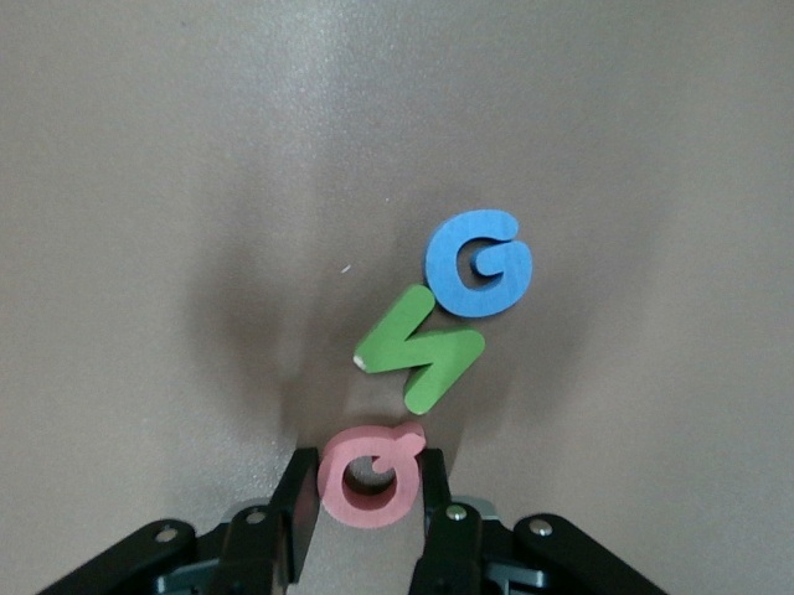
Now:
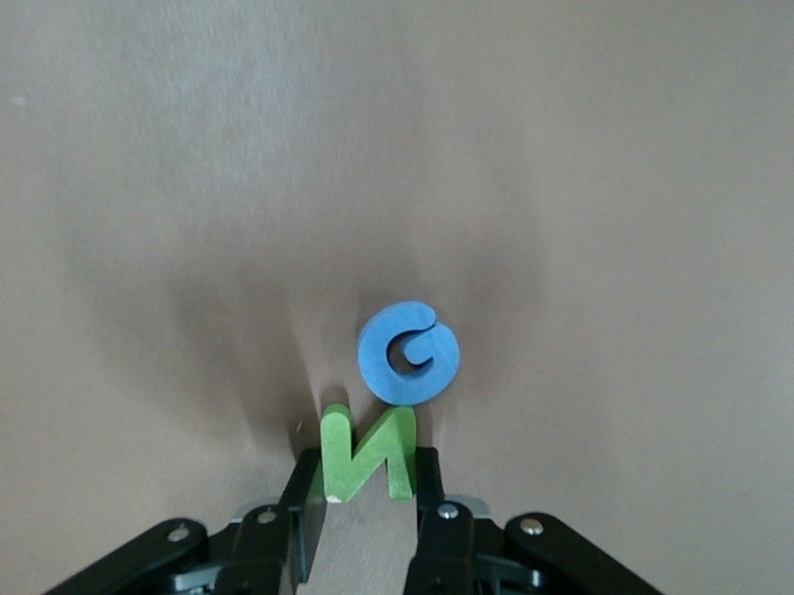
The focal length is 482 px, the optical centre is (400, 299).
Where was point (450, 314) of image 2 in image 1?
[532, 244]
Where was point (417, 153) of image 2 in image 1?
[573, 69]
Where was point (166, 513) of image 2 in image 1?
[170, 317]
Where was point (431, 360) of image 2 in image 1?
[500, 274]
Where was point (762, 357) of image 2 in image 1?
out of view
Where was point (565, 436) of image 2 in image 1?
[583, 419]
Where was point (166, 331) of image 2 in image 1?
[255, 133]
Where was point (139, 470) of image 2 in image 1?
[164, 261]
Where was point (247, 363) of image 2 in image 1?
[317, 202]
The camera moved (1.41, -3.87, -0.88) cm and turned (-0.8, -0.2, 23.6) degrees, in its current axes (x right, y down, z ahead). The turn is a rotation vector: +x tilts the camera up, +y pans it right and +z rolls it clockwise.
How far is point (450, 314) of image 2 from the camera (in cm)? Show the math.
Same point in image 1: (532, 244)
Lens distortion: small
Without the rotation = (532, 244) rotated by (0.8, 0.2, -23.6) degrees = (500, 189)
Parallax in y = 189 − 314 = -125 px
Pixels from centre = 189 − 299 = -110 px
Depth = (focal length × move down − pixels from centre × move ahead) ÷ parallax = (482 × (-3.87) − (-110) × (-0.88)) ÷ (-125) = (-1865.34 − 96.8) ÷ (-125) = -1962.14 ÷ (-125) = 15.7 cm
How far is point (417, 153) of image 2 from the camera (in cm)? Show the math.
Same point in image 1: (573, 69)
Lens distortion: small
Without the rotation = (573, 69) rotated by (0.8, 0.2, -23.6) degrees = (467, 10)
Parallax in y = 10 − 153 = -143 px
Pixels from centre = 10 − 299 = -289 px
Depth = (focal length × move down − pixels from centre × move ahead) ÷ parallax = (482 × (-3.87) − (-289) × (-0.88)) ÷ (-143) = (-1865.34 − 254.32) ÷ (-143) = -2119.66 ÷ (-143) = 14.8 cm
